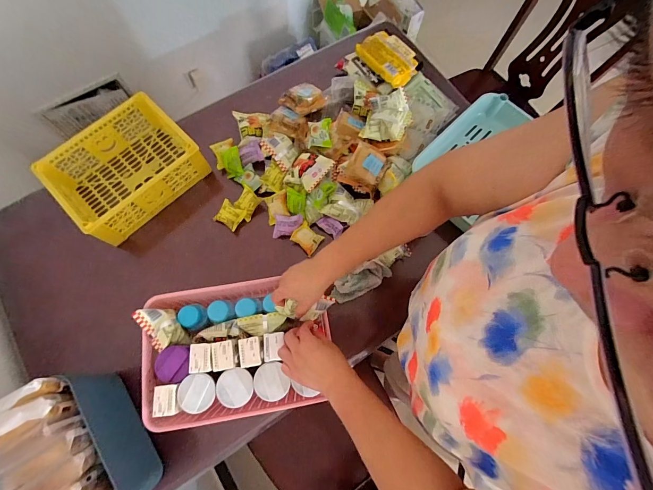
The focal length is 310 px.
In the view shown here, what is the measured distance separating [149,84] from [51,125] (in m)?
0.386

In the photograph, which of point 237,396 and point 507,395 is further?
point 237,396

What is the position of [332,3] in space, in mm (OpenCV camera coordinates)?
(23, -953, 1234)

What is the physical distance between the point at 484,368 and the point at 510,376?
0.075ft

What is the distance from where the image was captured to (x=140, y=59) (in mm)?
1179

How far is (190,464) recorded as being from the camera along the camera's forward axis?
0.610 metres

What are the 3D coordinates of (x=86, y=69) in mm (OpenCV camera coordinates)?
(-866, -633, 1126)

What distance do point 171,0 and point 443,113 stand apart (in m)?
0.951

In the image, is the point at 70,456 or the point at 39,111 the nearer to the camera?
the point at 70,456

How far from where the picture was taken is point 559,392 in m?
0.217

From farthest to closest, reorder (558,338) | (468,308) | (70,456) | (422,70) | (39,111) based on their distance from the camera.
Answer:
1. (39,111)
2. (422,70)
3. (70,456)
4. (468,308)
5. (558,338)

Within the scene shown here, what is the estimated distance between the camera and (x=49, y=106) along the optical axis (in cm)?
113.0

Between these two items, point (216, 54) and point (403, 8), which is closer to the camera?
point (216, 54)

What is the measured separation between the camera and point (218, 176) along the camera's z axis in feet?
2.674

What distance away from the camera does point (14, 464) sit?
458 millimetres

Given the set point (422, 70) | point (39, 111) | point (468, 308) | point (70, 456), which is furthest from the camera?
point (39, 111)

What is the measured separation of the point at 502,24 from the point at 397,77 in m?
1.865

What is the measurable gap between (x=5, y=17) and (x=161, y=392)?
1.182 metres

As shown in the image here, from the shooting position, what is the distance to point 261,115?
2.616 ft

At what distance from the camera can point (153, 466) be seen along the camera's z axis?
1.859 ft

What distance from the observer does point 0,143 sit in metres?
1.112

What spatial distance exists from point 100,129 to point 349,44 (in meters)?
0.678

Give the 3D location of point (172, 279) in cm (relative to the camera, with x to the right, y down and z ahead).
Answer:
(-35.9, 8.1, 73.1)
